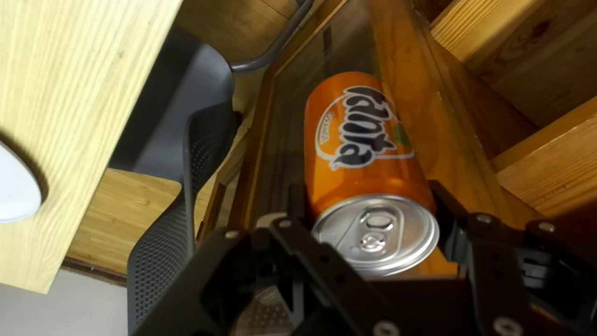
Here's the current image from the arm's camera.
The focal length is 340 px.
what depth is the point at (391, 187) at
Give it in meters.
Its depth is about 0.134 meters.
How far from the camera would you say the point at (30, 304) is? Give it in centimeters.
I'd estimate 168.0 centimeters.
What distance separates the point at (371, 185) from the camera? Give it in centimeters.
13.4 centimeters, roughly.
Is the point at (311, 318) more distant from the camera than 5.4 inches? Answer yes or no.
no
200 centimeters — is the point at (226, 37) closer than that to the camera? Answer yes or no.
yes
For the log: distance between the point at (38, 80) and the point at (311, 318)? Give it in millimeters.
The distance is about 419 millimeters.
